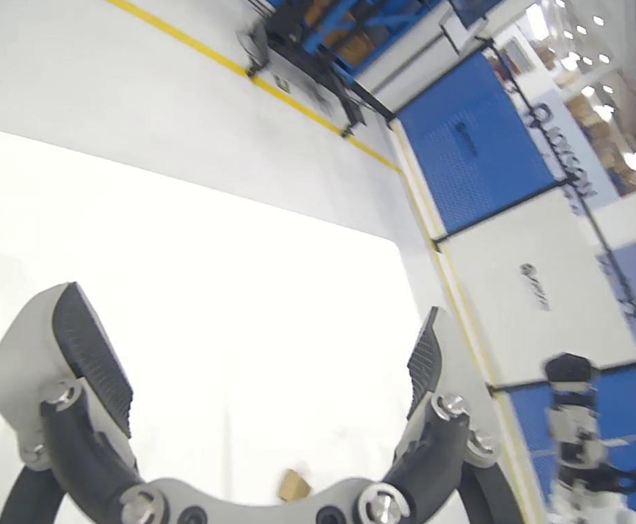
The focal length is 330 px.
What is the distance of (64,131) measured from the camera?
1040 millimetres

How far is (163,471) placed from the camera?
276mm

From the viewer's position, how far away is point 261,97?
2.101 meters

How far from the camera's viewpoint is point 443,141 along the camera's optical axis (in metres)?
3.425

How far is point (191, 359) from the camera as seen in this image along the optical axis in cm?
34.2

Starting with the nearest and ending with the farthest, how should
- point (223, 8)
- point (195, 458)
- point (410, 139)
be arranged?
1. point (195, 458)
2. point (223, 8)
3. point (410, 139)

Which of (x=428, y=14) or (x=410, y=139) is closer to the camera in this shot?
(x=428, y=14)

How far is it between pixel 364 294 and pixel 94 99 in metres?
1.275

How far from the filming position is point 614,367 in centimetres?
249.7

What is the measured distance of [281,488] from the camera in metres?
0.369

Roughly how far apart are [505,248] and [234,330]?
10.233ft

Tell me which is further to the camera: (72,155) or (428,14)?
(428,14)

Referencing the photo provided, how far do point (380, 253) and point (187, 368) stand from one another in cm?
56.6

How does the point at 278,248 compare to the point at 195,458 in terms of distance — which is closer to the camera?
the point at 195,458

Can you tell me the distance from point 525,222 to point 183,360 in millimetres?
3220

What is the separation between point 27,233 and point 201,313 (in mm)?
191

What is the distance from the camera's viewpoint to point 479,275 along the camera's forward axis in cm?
313.5

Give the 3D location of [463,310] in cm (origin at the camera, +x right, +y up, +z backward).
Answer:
(133.1, -45.6, -318.9)

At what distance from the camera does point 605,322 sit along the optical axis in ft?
8.412

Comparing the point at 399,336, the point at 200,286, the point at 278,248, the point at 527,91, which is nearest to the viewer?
the point at 200,286

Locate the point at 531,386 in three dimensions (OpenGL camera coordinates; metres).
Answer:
(1.762, -1.025, -2.804)

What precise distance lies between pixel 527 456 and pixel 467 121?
297.4cm

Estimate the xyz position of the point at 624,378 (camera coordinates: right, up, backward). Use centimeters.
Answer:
(222.0, -83.2, -245.5)
